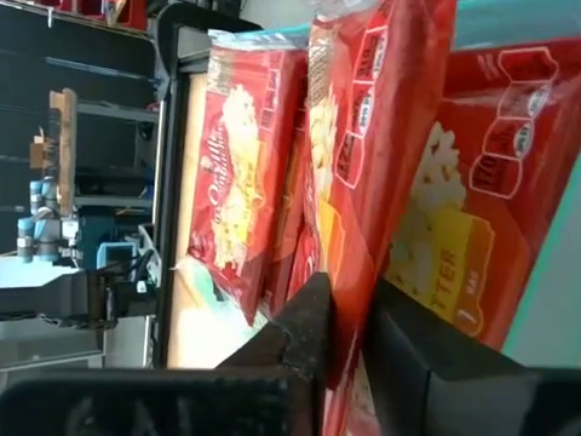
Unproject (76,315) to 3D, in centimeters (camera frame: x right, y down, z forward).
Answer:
(-30.2, 13.8, 55.7)

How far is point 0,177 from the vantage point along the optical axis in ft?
13.268

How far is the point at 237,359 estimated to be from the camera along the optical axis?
60 millimetres

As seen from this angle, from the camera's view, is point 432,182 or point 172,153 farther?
point 172,153

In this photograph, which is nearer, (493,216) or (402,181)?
(402,181)

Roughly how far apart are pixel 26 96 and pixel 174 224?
4.199 m

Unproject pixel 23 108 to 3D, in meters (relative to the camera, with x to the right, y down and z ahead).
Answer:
(-2.607, -1.071, 3.871)

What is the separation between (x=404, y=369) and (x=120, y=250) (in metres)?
2.732

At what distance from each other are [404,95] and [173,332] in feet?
2.050

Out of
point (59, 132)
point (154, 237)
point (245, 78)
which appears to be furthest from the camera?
point (59, 132)

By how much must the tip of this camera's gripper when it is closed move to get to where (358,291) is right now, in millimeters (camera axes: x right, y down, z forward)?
(1, -3, -23)

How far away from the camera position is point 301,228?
0.211 meters

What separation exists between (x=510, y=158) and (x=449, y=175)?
0.67 inches

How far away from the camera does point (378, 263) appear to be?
0.085 m

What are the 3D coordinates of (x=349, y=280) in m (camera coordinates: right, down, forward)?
(0.013, 0.014, 0.088)

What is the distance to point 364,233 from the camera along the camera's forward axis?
84 mm

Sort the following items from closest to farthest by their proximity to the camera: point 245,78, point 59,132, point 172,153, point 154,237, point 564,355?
point 564,355 → point 245,78 → point 172,153 → point 154,237 → point 59,132

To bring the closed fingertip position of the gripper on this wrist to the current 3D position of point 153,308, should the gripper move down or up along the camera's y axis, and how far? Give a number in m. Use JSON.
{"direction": "down", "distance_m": 0.126}

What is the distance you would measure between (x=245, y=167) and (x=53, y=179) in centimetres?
271.2

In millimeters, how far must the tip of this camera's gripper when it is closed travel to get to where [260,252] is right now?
116

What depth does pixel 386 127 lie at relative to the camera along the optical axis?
0.261 ft

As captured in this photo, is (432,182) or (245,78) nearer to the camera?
(432,182)

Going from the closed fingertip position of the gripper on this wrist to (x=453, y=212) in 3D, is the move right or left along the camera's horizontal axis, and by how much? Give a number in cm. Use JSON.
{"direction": "right", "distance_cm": 3.3}

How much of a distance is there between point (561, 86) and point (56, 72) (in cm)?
463.5

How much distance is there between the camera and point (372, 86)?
86 mm

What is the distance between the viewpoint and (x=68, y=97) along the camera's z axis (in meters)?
2.268

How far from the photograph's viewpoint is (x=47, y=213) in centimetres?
252.2
